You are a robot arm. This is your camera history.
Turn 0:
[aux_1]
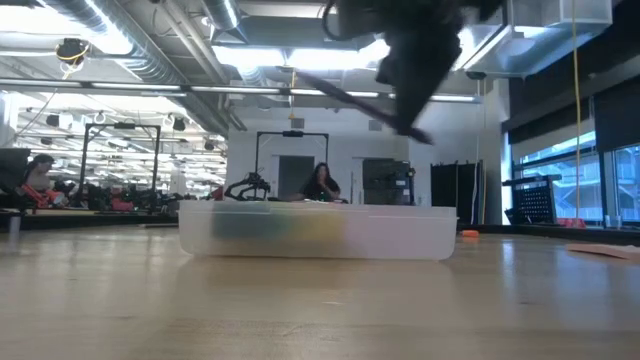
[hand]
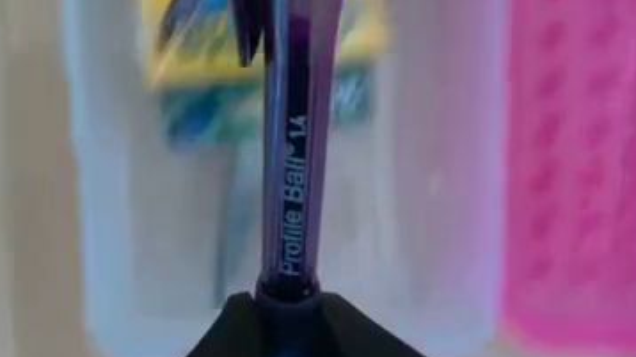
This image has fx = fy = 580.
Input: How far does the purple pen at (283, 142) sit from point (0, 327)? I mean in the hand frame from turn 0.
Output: roughly 17.6 centimeters
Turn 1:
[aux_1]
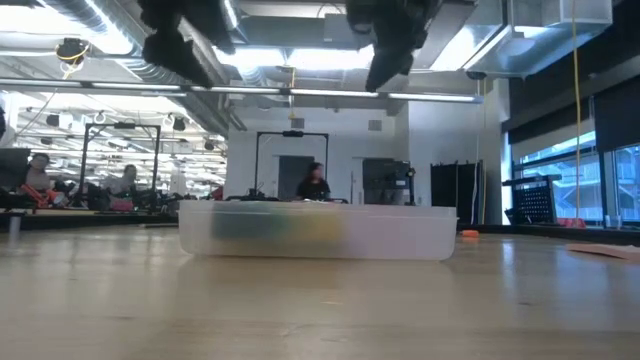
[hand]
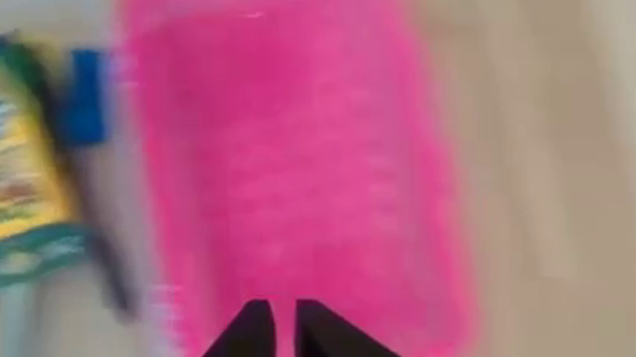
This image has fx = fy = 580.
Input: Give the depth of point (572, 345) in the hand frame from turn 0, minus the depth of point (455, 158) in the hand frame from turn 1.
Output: -8.8 centimeters
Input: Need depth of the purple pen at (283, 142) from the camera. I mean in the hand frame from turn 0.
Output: roughly 8.0 centimeters
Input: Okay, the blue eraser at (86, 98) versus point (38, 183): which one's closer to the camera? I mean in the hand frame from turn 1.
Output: point (38, 183)
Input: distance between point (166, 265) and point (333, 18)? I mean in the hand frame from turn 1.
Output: roughly 16.1 centimeters
